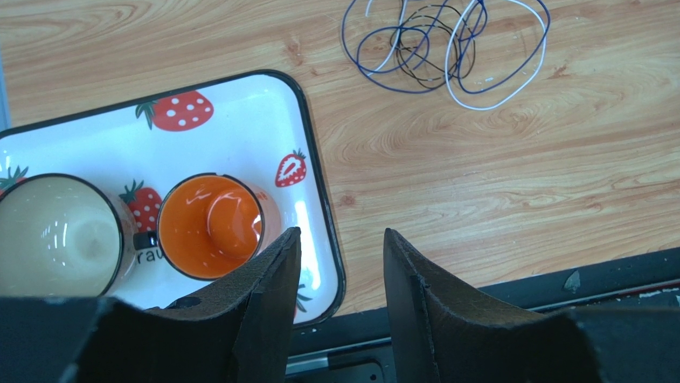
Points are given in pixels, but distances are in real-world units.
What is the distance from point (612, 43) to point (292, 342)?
1.528ft

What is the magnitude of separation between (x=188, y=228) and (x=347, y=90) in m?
0.21

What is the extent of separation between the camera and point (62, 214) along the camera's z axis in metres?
0.35

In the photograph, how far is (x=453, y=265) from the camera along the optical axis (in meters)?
0.36

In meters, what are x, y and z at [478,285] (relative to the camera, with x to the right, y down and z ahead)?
(0.143, 0.097, 0.358)

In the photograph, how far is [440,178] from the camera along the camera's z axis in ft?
1.20

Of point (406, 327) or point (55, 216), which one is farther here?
point (55, 216)

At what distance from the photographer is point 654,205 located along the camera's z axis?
1.164ft

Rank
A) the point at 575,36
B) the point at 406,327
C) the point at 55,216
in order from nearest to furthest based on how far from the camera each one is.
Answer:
the point at 406,327 → the point at 55,216 → the point at 575,36

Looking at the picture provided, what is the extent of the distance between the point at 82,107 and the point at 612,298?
60.2 centimetres

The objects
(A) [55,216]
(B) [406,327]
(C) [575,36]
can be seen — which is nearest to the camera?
(B) [406,327]

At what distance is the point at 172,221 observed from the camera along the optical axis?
0.973 feet

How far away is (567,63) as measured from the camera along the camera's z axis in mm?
366

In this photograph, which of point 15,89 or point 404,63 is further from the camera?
point 15,89

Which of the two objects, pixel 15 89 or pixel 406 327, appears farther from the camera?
pixel 15 89

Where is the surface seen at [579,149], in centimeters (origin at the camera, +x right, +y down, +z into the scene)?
(25.1, -4.4, 36.1)

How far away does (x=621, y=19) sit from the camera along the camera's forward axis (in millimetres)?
366

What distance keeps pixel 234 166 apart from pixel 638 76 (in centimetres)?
43.7

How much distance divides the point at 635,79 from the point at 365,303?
0.37 m

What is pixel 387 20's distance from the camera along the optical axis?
37.6cm

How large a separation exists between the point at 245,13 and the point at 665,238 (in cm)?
50.2

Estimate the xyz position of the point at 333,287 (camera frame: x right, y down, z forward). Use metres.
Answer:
(-0.007, 0.098, 0.357)

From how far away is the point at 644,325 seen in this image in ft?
0.10
